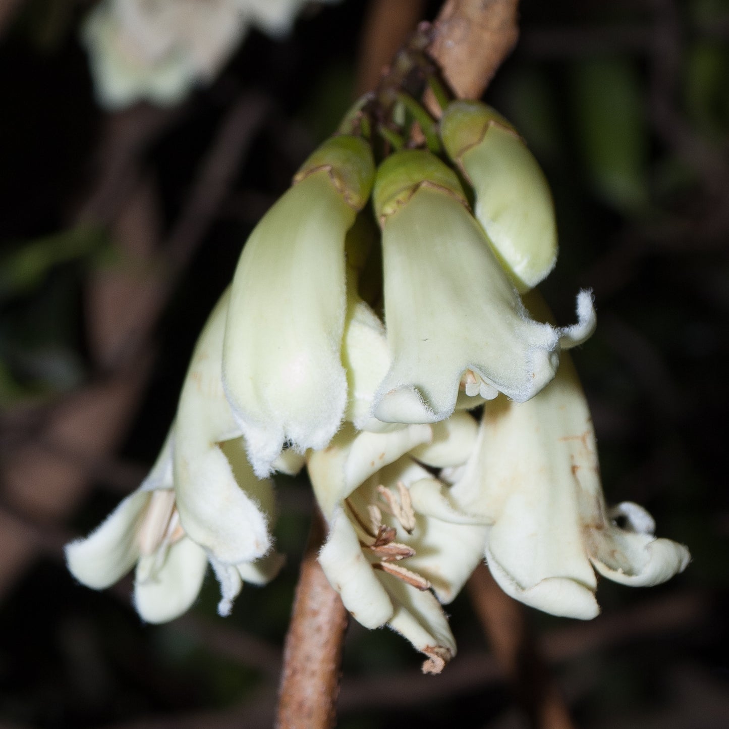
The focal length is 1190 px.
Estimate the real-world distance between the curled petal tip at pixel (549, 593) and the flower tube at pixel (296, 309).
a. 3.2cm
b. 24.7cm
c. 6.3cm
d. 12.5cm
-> c
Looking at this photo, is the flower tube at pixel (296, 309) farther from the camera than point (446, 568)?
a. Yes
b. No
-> b
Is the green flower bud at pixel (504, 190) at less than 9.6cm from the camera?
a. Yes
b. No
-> b
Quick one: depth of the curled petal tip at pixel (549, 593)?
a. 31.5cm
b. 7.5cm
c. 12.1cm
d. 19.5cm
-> d
